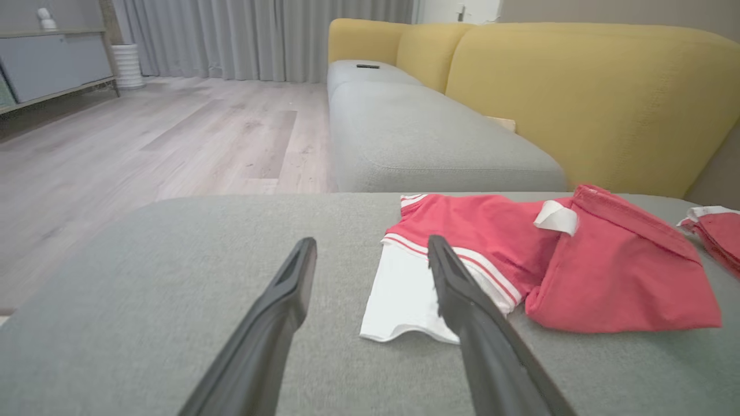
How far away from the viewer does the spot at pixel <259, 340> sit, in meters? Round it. Approximately 0.06 meters.
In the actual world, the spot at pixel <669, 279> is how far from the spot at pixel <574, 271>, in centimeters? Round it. Approximately 8 centimeters.
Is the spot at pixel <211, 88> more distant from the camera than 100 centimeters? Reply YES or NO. YES.
